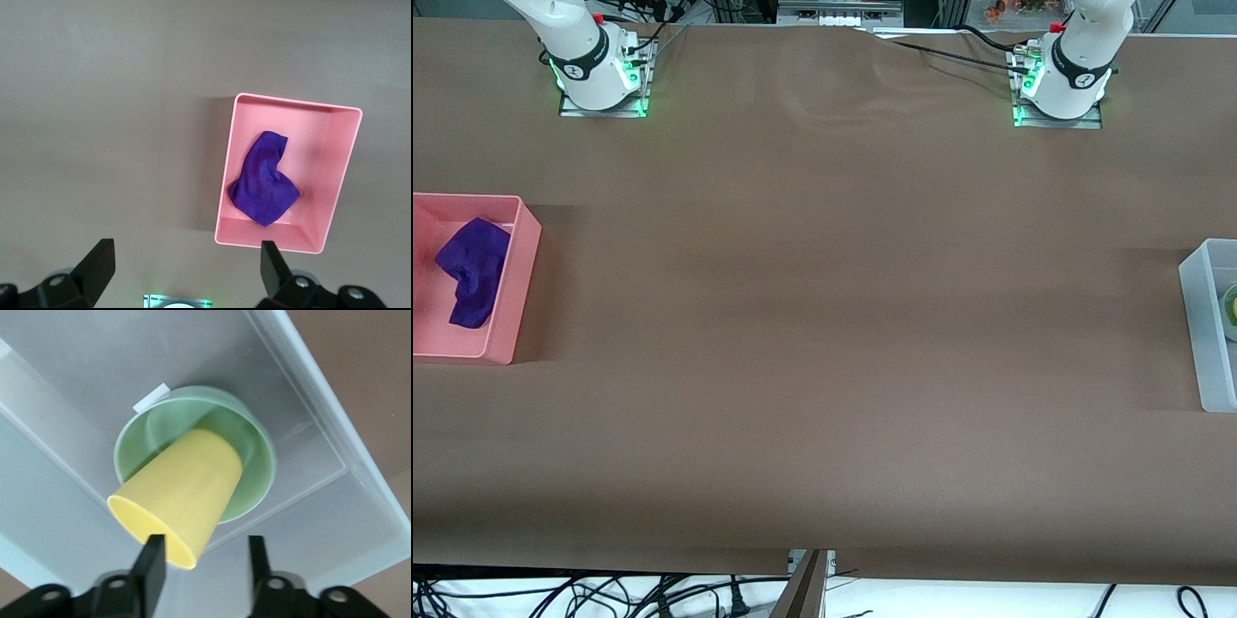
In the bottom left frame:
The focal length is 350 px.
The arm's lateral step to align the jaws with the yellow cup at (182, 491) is 21 mm left.
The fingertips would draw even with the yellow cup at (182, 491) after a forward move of 75 mm.
